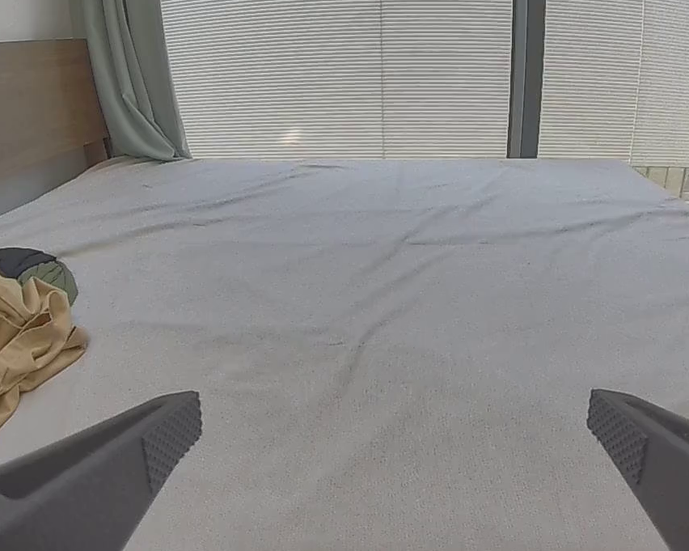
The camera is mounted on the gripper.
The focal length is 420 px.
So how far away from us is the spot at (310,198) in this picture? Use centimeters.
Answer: 105.8 cm or so.
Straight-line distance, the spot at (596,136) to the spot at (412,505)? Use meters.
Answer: Estimated: 1.422 m.
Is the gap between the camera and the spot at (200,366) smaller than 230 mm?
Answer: No.
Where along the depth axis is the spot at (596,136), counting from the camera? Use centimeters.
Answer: Around 127.7 cm.
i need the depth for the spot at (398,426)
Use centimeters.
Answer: It's about 43.6 cm away.
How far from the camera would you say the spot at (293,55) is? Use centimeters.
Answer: 138.1 cm or so.
